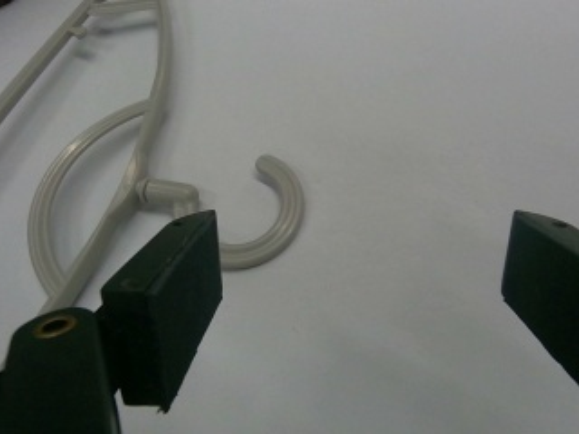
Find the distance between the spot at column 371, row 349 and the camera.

15.9 centimetres

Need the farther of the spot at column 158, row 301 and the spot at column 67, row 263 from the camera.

the spot at column 67, row 263

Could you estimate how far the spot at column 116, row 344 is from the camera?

7.0 centimetres

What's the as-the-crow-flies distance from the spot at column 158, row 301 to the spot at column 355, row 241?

12.8 centimetres

